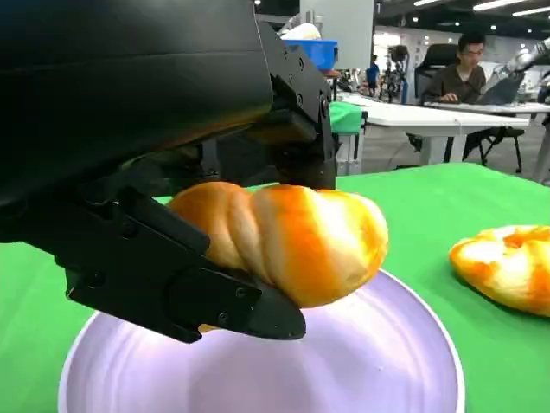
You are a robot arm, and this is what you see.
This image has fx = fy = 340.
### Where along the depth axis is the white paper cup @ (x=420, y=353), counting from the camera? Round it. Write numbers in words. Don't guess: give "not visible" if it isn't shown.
not visible

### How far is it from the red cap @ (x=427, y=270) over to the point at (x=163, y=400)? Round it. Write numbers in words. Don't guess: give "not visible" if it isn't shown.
not visible

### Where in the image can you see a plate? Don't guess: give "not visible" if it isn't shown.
(x=369, y=362)

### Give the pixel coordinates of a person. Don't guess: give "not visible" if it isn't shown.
(x=466, y=73)

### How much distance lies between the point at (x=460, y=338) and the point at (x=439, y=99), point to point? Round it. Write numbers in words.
two hundred sixty-eight centimetres

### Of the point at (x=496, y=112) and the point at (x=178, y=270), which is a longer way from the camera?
the point at (x=496, y=112)

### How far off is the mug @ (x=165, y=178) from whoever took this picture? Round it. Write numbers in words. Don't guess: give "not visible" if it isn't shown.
not visible

